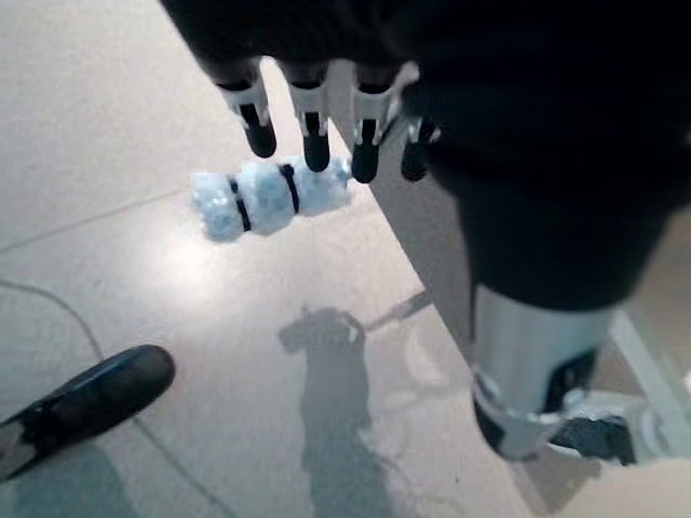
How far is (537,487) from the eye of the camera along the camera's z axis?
48.8cm

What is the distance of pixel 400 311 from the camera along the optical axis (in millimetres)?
501

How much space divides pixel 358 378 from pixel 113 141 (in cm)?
46.0

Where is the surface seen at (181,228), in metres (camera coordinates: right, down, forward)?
(-0.227, -0.066, 0.451)

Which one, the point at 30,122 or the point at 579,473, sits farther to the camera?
the point at 579,473

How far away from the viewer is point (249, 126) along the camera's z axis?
0.485 feet

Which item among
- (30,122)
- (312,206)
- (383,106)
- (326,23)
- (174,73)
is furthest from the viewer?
(174,73)

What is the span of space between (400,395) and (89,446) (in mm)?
371

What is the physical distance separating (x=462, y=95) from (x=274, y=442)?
44.5 cm

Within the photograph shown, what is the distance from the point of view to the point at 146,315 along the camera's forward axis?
0.42 meters

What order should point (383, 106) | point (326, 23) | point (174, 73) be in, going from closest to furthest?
point (326, 23) < point (383, 106) < point (174, 73)

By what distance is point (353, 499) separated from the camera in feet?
1.40

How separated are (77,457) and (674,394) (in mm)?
643

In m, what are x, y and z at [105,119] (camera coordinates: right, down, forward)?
(-0.336, -0.215, 0.460)

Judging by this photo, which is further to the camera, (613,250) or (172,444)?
(172,444)

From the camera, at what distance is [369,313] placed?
488 millimetres

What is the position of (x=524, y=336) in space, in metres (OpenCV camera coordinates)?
(0.045, 0.016, 0.090)

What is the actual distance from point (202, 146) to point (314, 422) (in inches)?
16.27

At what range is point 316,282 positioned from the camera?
1.573 feet

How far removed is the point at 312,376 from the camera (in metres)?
0.45

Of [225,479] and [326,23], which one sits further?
[225,479]

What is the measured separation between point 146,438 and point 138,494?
0.191 ft

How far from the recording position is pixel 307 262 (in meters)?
0.48
